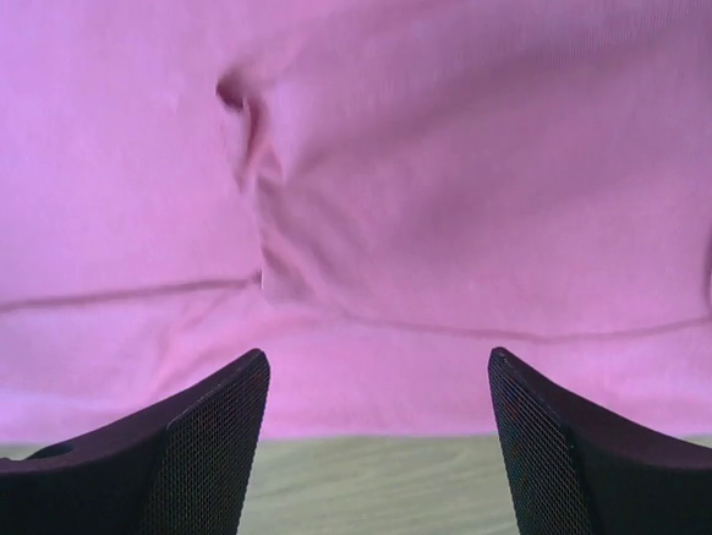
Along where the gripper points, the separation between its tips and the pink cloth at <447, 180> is 3.0 in.
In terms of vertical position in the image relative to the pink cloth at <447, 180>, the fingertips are further down.
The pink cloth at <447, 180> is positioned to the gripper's right.
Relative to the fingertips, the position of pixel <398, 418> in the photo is lower.
